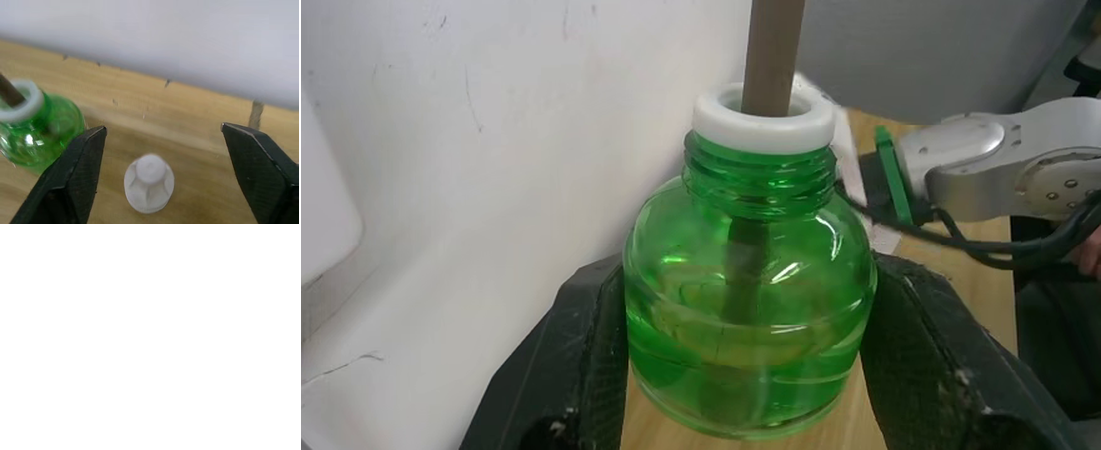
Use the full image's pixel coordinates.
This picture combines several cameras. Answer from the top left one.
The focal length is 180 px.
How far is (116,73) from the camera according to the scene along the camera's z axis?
157 mm

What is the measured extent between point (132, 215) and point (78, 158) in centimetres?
5.8

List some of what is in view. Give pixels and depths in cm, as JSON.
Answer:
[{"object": "white cap", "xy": [148, 183], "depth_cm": 8.6}]

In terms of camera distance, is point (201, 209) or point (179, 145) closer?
point (201, 209)

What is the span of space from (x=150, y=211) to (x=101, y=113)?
0.239ft

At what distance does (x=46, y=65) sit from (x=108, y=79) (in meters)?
0.057

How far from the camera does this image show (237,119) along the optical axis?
13.5cm

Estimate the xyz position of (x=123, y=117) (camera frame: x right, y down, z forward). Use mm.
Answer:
(-19, 5, 132)

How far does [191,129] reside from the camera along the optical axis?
128 mm

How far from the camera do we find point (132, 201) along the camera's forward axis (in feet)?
0.301

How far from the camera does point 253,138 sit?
0.198 ft

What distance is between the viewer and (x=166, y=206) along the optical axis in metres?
0.096

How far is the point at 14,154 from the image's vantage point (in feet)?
0.286

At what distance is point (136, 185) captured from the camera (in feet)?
0.294

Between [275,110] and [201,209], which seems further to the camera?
[275,110]

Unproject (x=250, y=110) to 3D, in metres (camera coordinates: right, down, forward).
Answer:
(0.078, 0.000, 0.141)

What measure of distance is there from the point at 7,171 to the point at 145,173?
8.4 cm

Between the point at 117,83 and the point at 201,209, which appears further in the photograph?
the point at 117,83
